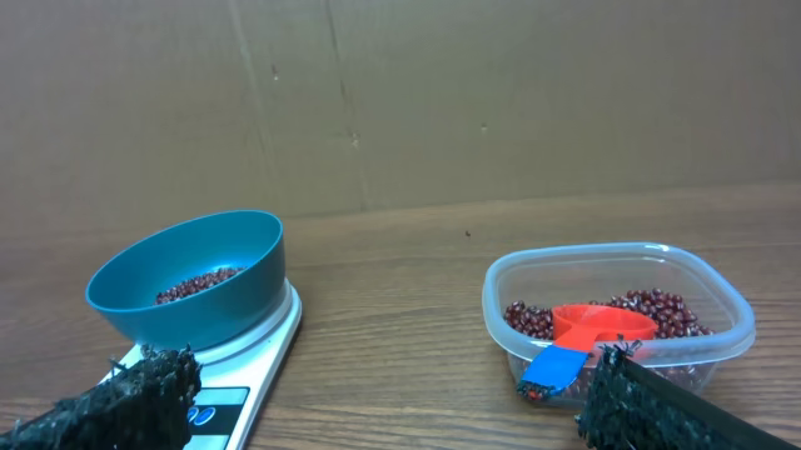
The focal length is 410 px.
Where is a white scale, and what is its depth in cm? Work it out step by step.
Pixel: (240, 363)
Edge pixels: (204, 350), (272, 381)
Span in pixels = sqrt((272 - 204)**2 + (381 - 350)**2) = 75 px
True span ~ 6.3 cm
Distance = focal length * true span / span in pixels = 410 * 6.3 / 75 = 34.4 cm
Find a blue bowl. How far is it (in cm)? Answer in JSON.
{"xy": [234, 238], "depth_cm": 44.0}
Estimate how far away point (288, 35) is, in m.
0.560
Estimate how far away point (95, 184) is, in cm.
70.8
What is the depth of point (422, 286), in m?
0.443
